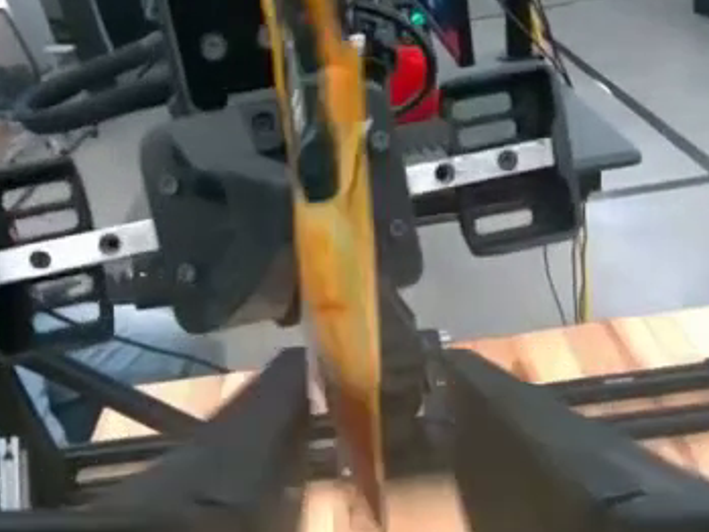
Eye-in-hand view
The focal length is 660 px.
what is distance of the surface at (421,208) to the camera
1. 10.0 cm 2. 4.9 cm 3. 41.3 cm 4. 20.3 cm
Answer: 4.
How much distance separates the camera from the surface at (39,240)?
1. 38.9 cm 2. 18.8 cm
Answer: 2.
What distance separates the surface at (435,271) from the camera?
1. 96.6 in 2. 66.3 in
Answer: 1.
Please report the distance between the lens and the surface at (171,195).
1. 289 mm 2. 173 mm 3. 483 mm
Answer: 2.
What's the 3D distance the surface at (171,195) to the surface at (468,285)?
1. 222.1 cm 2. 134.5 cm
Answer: 1.
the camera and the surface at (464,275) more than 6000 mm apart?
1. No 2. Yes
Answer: 1.
